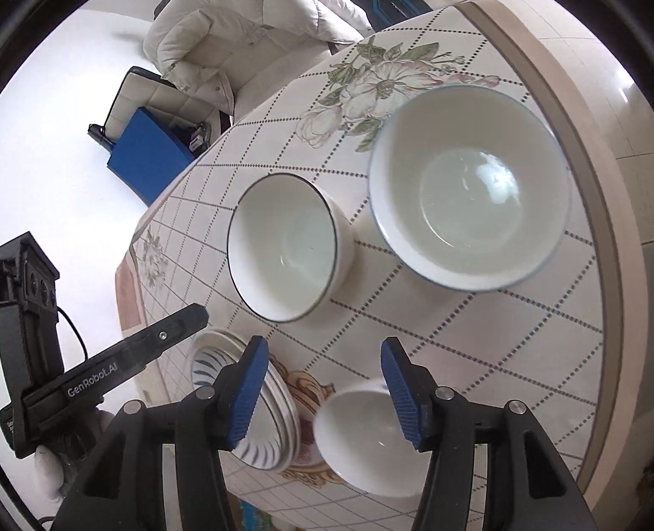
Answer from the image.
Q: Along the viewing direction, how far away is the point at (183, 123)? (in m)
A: I'd say 0.817 m.
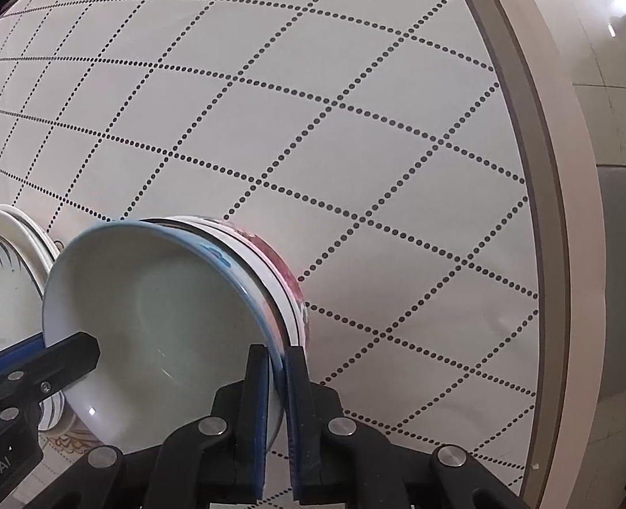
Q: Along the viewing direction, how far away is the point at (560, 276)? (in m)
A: I'd say 0.170 m.
